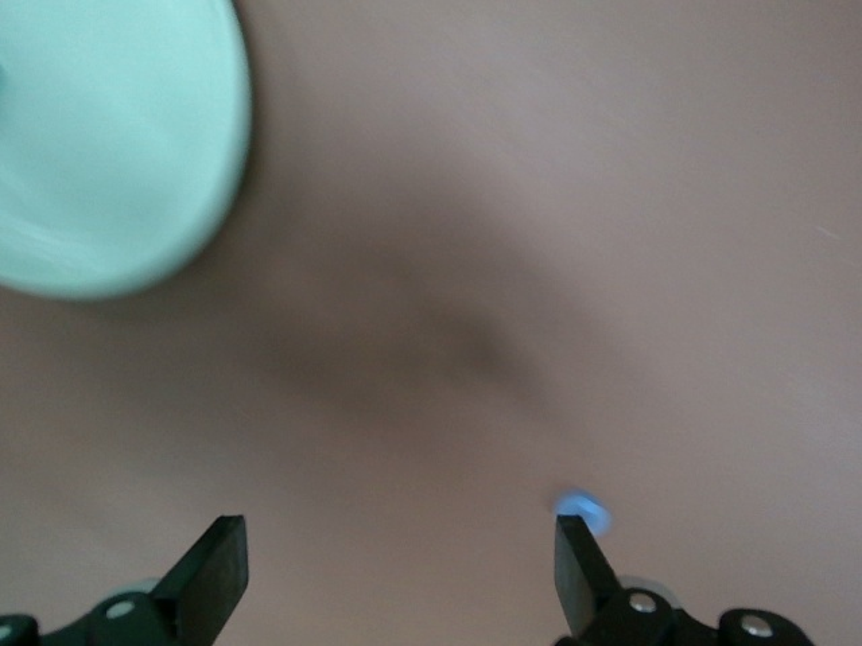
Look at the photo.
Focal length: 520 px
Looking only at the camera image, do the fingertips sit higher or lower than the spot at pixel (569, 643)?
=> higher
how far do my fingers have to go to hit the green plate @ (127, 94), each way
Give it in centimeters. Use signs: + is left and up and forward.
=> +13.4, +16.5, +9.3
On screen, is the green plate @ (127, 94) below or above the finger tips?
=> above
